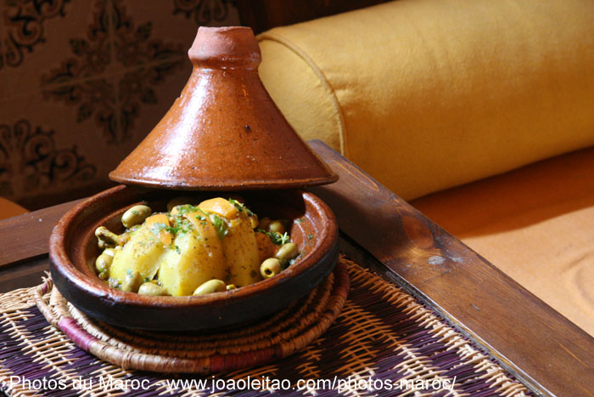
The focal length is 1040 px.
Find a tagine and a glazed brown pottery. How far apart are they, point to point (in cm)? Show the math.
Tagine: at (213, 208), depth ≈ 98.6 cm
Glazed brown pottery: at (189, 308), depth ≈ 87.1 cm
Gap in the image plane ≈ 8.3 cm
Depth gap = 98.6 - 87.1 = 11.5 cm
Distance = sqrt(gap in the image plane^2 + depth gap^2) = sqrt(8.3^2 + 11.5^2) = 14.2 cm
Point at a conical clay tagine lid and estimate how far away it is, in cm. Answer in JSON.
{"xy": [223, 127], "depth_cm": 107.4}
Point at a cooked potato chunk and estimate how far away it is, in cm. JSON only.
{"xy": [193, 258], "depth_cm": 92.6}
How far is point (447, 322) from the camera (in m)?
0.991
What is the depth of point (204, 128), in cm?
107.5
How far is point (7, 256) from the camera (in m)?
1.092
